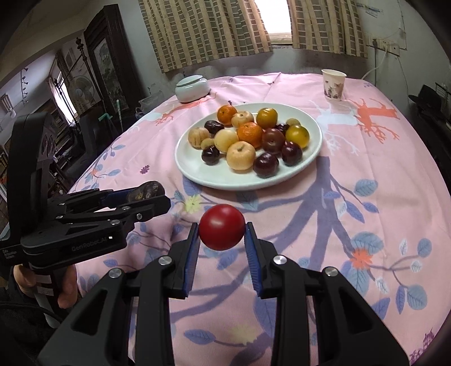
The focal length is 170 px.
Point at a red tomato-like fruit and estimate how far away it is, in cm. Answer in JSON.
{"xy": [223, 224], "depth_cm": 10.9}
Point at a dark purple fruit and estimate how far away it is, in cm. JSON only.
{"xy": [265, 164], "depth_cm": 22.7}
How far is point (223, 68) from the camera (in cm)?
110.6
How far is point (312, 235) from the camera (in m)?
0.168
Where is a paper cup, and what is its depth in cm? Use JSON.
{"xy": [334, 79], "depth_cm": 32.3}
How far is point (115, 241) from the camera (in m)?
0.097
